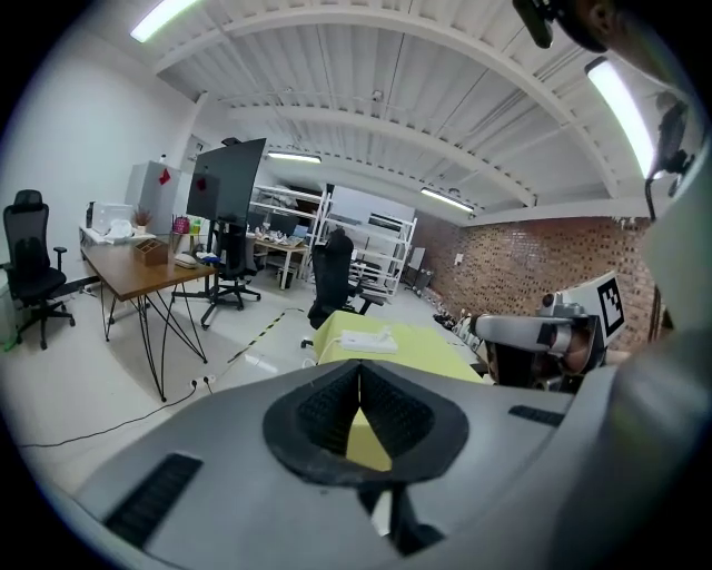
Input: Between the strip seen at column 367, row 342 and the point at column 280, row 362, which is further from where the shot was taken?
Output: the point at column 280, row 362
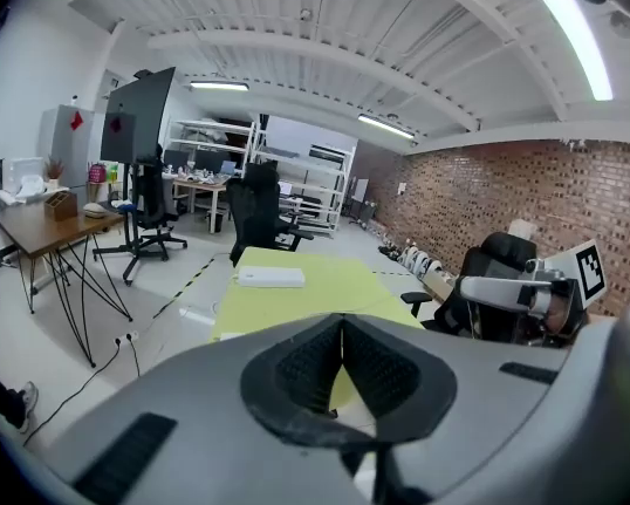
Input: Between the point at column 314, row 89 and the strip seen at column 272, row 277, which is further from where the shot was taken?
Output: the point at column 314, row 89
